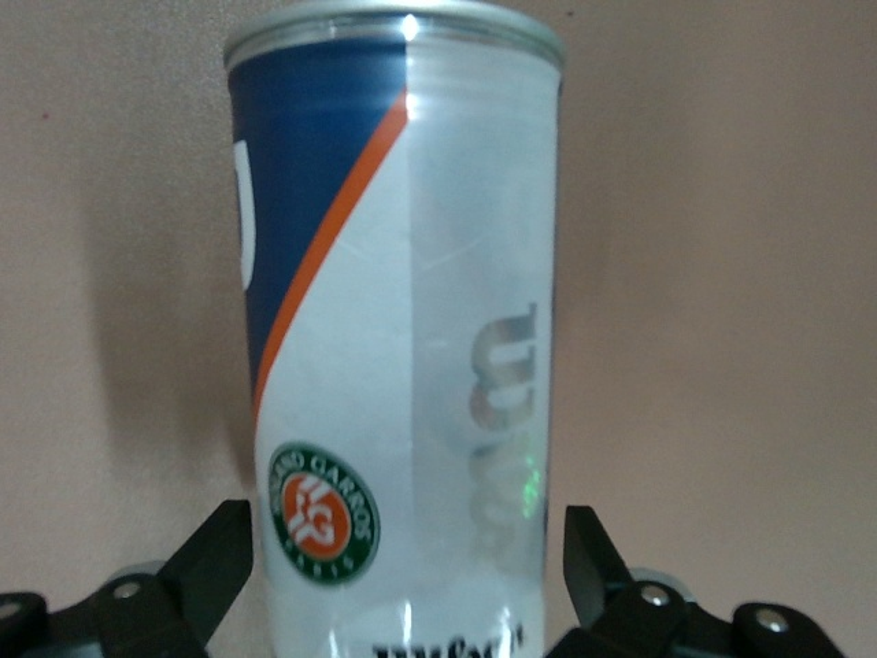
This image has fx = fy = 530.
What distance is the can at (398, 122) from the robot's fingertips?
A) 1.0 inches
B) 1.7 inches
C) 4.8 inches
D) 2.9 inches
C
